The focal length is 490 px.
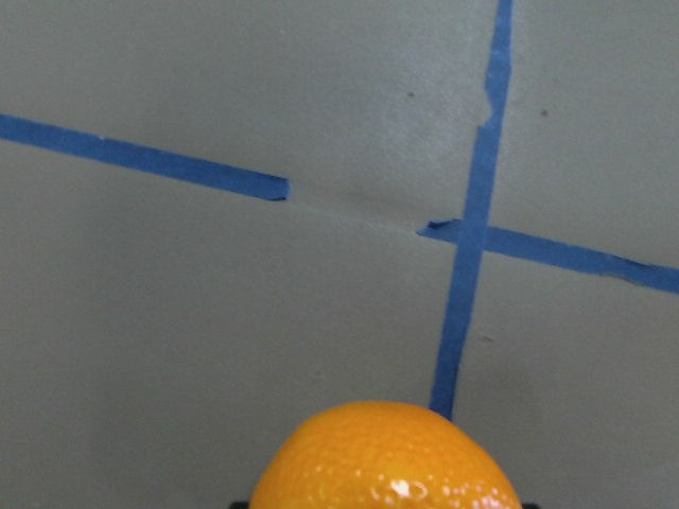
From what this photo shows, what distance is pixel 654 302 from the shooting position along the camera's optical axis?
18.6cm

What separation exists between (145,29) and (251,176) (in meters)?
0.08

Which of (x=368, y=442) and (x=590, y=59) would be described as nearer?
(x=368, y=442)

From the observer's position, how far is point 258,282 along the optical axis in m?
0.18

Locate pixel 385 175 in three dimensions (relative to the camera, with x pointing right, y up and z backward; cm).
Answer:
(1.8, 3.0, -19.2)

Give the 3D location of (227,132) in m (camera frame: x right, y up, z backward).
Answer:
(-0.045, 0.048, -0.194)

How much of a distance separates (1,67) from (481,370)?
22.1 centimetres

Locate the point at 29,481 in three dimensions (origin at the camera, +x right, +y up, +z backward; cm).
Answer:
(-10.5, -7.7, -16.4)

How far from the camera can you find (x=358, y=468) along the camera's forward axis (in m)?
0.13

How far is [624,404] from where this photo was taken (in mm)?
178

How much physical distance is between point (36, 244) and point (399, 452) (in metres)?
0.15

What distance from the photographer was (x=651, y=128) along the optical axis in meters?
0.20

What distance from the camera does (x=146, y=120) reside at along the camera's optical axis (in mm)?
193

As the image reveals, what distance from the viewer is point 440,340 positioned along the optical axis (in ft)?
0.59

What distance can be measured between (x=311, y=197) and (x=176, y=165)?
0.05 m

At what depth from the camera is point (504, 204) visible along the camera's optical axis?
0.630ft

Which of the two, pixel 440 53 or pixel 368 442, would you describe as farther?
pixel 440 53

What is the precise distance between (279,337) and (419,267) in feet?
0.19

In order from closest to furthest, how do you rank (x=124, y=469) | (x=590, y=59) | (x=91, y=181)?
(x=124, y=469) → (x=91, y=181) → (x=590, y=59)

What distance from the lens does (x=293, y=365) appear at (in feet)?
0.58

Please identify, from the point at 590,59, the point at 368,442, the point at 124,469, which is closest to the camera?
the point at 368,442

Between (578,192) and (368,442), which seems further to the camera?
(578,192)

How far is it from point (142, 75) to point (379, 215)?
0.11m
